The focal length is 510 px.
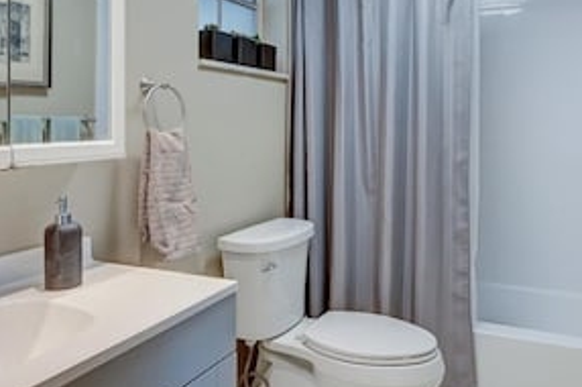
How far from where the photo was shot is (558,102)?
272 centimetres

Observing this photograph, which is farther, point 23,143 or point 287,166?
point 287,166

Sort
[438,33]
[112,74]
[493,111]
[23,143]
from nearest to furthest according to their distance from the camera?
[23,143] < [112,74] < [438,33] < [493,111]

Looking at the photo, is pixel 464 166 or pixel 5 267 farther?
pixel 464 166

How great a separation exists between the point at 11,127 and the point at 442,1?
1692mm

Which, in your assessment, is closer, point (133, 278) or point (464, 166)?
point (133, 278)

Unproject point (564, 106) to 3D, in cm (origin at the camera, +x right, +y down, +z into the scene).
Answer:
(153, -49, 270)

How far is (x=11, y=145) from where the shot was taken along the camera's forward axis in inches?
45.8

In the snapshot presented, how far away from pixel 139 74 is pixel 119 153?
0.29 metres

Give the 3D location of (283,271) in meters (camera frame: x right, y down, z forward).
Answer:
(-0.02, 0.28, 2.02)

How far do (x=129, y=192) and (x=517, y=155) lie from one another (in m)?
2.22

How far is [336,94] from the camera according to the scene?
2.28 metres

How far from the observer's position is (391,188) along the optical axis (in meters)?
2.23

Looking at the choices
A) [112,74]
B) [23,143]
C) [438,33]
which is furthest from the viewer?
[438,33]

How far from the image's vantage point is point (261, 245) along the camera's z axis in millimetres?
1899

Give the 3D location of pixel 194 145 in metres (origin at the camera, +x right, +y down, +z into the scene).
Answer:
(-0.34, -0.18, 1.83)

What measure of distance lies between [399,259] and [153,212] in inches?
46.3

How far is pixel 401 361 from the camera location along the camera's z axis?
178 centimetres

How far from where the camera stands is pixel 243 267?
1938 mm

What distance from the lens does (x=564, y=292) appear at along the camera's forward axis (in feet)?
9.22

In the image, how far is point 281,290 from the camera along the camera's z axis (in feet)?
6.63

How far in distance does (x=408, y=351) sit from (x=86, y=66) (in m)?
1.37

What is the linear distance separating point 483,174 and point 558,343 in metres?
1.16
